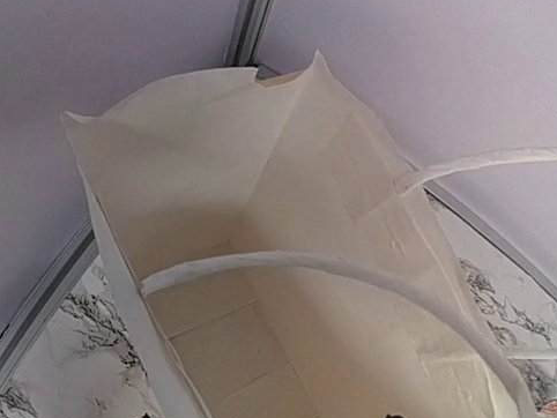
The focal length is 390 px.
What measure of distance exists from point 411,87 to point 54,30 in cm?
38.3

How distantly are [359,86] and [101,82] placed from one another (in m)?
0.317

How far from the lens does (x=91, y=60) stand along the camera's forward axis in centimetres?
26.1

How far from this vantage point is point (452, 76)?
396 mm

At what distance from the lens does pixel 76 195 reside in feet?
1.160

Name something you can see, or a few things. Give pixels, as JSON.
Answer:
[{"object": "brown paper bag", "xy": [269, 299]}]

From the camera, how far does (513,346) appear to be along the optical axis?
447 mm

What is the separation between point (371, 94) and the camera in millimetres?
479

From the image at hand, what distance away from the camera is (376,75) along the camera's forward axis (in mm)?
453

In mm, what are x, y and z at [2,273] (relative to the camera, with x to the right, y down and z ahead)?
(-249, 54, 288)

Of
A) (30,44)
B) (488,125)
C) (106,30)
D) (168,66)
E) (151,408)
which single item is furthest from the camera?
(488,125)

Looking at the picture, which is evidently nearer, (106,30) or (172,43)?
(106,30)

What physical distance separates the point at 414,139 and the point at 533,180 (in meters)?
0.169

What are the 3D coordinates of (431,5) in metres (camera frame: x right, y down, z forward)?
(0.158, -0.212, 0.347)

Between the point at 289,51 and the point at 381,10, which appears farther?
the point at 289,51

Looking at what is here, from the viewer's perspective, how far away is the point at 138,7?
0.270 m

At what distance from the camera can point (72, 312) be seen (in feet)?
1.088

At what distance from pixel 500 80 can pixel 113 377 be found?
1.635 feet
